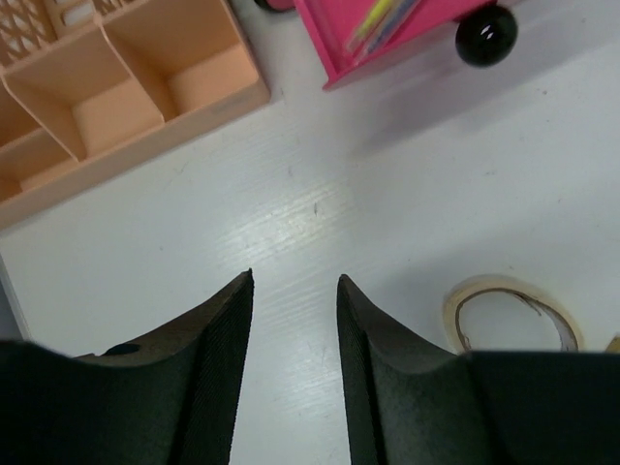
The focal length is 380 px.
Operator: Can you measure the surface at 387,355 to the surface at 292,143?
Robot: 274 mm
Operator: From this vantage point, how far off is the surface at 243,265?
Robot: 328 mm
Operator: What distance separates the surface at 278,125 from the camera?
Robot: 327 mm
Operator: The surface at 387,355 or the surface at 376,302: which one is farther away from the camera?
Robot: The surface at 376,302
